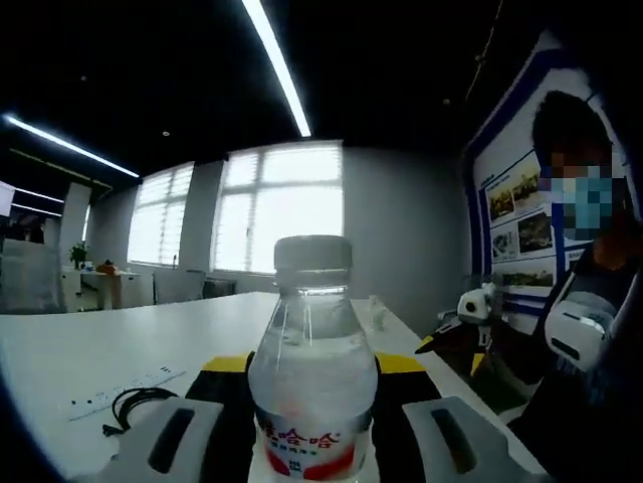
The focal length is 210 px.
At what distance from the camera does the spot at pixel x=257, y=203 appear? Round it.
266 centimeters

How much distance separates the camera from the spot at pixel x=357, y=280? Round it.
231 centimeters

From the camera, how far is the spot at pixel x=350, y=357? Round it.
7 centimeters

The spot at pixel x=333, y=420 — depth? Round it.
6 centimeters

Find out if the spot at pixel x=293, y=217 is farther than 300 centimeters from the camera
no

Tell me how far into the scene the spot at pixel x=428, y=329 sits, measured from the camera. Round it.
208 centimeters

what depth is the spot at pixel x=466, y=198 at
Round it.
211 centimeters

